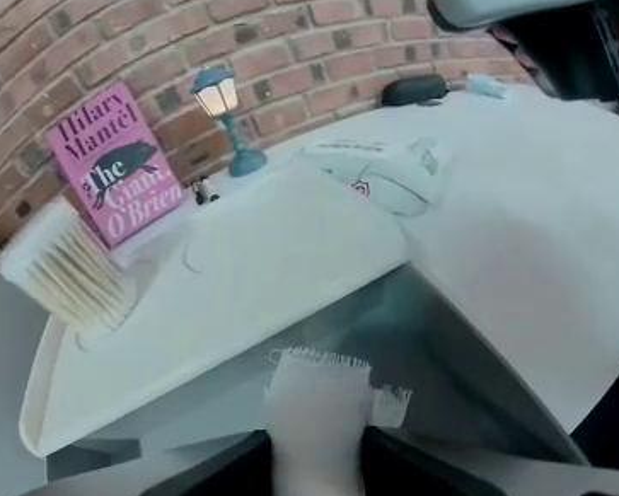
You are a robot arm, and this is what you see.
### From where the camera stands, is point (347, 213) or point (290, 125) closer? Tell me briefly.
Point (347, 213), I think.

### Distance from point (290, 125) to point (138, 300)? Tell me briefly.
About 50.4 centimetres, straight-line.

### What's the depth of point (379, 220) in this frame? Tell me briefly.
13.3 centimetres, roughly.

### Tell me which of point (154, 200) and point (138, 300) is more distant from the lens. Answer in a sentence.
Point (154, 200) is the farther one.

